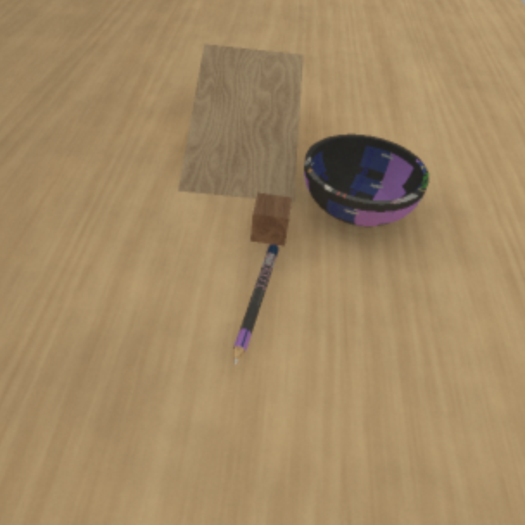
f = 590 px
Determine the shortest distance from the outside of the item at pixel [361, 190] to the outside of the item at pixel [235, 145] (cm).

~1.6 cm

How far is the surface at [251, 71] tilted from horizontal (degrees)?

~20°

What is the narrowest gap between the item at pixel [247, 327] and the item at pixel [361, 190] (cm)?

~5.1 cm

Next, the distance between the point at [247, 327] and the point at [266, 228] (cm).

~9.6 cm

